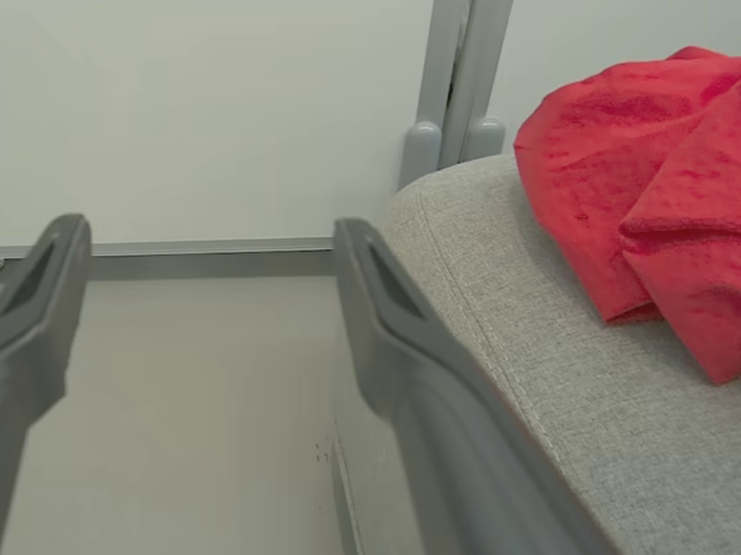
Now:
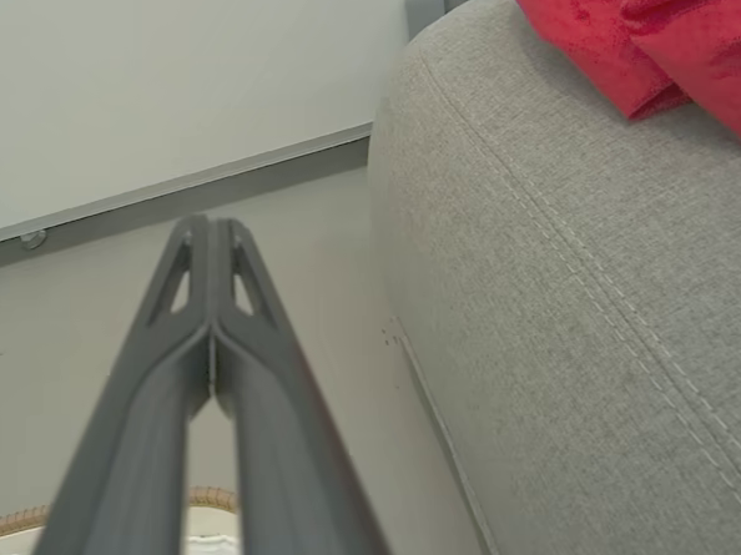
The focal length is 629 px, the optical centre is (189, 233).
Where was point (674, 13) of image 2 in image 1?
[666, 242]
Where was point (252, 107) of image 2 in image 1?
[242, 197]
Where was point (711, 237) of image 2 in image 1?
[663, 456]
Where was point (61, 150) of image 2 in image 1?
[48, 189]
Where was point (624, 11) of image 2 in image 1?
[621, 227]
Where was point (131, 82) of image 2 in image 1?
[134, 144]
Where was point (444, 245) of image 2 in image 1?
hidden
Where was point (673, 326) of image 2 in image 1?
[615, 532]
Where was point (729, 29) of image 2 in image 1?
[713, 273]
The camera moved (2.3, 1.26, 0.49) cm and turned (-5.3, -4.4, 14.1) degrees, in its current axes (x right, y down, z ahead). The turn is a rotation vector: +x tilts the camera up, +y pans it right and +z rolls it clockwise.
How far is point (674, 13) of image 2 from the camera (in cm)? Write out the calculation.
Same point in image 1: (666, 242)
Lens distortion: too large to triangulate
Depth ~ 20.8 cm
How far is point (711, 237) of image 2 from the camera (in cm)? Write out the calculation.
Same point in image 1: (663, 456)
Lens distortion: too large to triangulate
Depth ~ 19.8 cm
